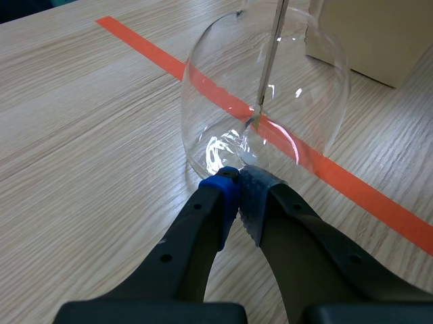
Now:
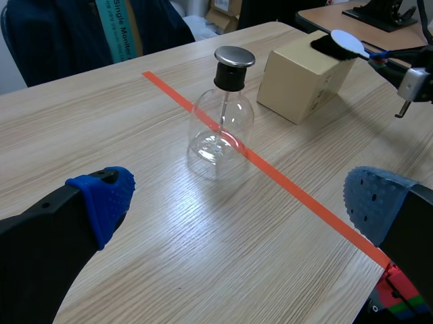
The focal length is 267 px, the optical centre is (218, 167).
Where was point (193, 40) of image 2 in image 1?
out of view
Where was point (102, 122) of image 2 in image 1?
[6, 121]
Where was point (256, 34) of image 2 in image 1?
out of view
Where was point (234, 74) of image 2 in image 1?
out of view
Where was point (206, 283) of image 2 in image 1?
out of view
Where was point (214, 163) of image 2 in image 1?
hidden
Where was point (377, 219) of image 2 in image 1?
on the gripper
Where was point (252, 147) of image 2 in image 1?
[321, 146]
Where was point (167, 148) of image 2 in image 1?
[140, 167]
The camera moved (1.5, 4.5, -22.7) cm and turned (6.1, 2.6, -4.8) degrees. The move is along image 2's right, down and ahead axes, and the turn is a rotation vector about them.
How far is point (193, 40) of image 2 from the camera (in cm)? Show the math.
Same point in image 1: out of view, so can't triangulate
Depth by eye: about 79.7 cm
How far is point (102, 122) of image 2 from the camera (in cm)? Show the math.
Same point in image 1: (6, 121)
Lens distortion: small
Without the rotation = (6, 121) rotated by (-6.1, -2.6, 4.8) degrees = (-7, 130)
Shift in x = -7 - 102 = -109 px
Pixels from centre = -7 - 218 = -225 px
Depth = (focal length * move right - pixels from centre * move ahead) / shift = (267 * 1.5 - (-225) * (-22.7)) / (-109) = (400.5 - 5107.5) / (-109) = -4707 / (-109) = 43.2 cm
